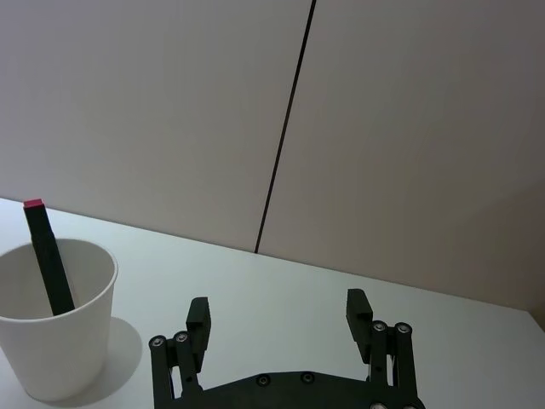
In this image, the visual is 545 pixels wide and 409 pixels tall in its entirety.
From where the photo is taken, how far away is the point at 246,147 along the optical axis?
489mm

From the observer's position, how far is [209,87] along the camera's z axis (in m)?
0.449

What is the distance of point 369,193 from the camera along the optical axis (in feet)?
1.703

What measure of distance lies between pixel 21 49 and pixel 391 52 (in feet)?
1.562

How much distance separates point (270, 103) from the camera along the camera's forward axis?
45.7cm

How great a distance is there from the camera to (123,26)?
0.415 meters

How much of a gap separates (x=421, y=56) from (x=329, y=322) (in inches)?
15.23

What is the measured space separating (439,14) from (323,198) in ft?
0.928

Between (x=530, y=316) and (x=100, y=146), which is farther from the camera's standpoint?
(x=530, y=316)

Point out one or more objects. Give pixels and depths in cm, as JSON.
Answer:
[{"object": "pen holder", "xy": [56, 332], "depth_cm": 26.8}]

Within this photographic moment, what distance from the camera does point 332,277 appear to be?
1.881 feet

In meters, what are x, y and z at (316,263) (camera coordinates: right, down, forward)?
(0.074, 0.103, 0.584)

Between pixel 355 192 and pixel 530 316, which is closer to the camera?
pixel 355 192

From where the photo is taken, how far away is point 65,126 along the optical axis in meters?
0.479

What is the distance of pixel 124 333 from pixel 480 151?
0.538 m

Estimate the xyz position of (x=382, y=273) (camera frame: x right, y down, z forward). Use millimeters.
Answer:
(193, 124, 593)

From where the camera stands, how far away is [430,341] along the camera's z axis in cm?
52.0
